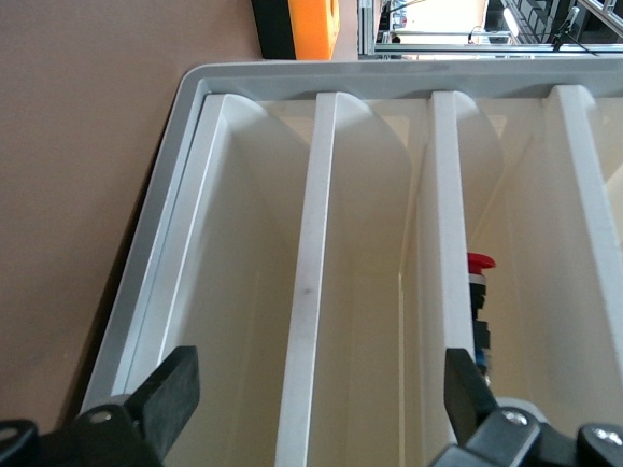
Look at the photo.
The side-to-side move that centers the gripper on the drawer fronts at <366, 273> is three centimetres right.
In the gripper's forward direction, the gap from the tips to the drawer fronts at <366, 273> measures thirty-three centimetres.
